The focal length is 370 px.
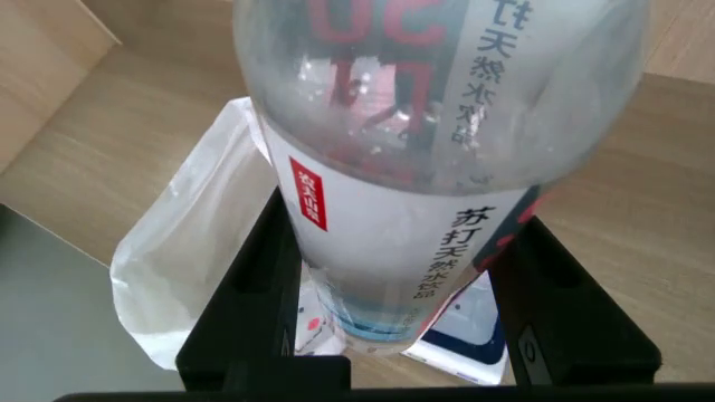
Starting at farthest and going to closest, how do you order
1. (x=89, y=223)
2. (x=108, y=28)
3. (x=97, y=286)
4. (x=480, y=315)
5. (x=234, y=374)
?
(x=97, y=286), (x=108, y=28), (x=89, y=223), (x=480, y=315), (x=234, y=374)

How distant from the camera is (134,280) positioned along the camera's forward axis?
0.36 metres

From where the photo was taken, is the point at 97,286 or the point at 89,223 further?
the point at 97,286

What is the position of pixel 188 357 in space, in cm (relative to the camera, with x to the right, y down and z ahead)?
(-3.0, 2.8, 6.5)

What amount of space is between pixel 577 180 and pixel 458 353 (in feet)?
0.77

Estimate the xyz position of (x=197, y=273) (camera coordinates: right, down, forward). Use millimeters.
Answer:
(-179, 83, 411)

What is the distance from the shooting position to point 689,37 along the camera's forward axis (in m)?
0.37

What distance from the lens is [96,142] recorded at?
564mm

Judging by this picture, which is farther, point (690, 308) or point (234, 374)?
point (690, 308)

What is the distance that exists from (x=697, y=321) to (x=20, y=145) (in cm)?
91.0

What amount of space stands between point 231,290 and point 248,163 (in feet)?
1.24

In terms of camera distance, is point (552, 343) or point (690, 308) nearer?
point (552, 343)

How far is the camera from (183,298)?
386mm

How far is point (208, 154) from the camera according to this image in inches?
15.90

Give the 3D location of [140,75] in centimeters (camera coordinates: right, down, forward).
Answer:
(-36.3, -20.9, 61.2)

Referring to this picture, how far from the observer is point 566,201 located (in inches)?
15.13

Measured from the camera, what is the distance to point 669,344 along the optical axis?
0.32 meters

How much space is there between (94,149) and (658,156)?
2.448 feet

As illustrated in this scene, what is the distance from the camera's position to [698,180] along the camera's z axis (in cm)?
36.6

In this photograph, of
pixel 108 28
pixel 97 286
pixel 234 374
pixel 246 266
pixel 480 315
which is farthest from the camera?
pixel 97 286

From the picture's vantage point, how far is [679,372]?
1.004 feet

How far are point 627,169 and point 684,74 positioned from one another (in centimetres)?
13.0

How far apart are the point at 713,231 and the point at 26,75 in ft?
2.98
